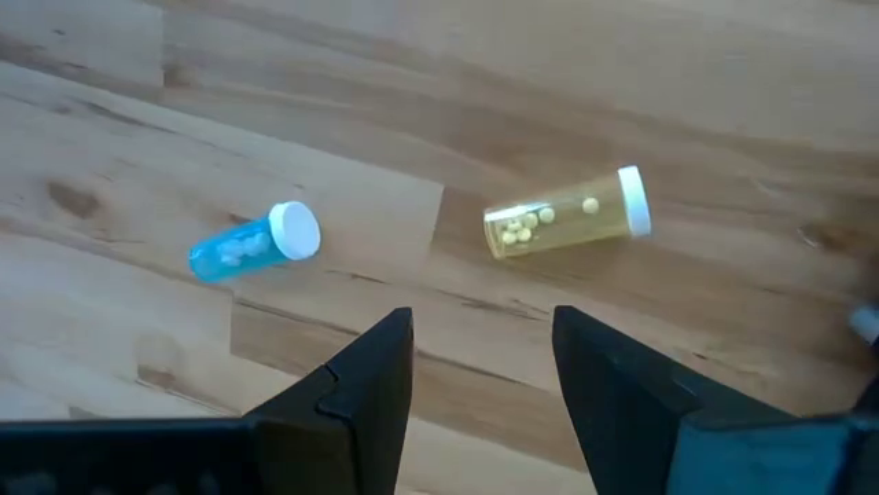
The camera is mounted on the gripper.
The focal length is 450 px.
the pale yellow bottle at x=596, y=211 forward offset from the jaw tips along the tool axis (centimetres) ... 9.0
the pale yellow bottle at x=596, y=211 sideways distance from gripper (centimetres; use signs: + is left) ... -5.3
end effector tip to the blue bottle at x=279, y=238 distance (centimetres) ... 12.6
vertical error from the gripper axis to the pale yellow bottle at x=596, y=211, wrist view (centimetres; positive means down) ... -0.3
